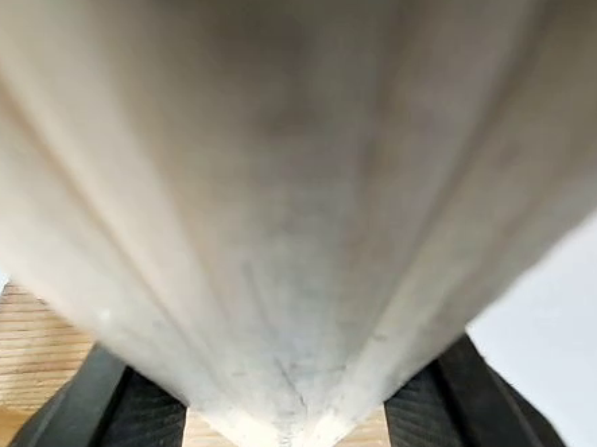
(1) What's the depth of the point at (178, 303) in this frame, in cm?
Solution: 5.1 centimetres
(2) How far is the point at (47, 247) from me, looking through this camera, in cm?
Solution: 4.4 centimetres
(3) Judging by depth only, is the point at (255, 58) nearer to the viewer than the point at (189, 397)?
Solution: yes
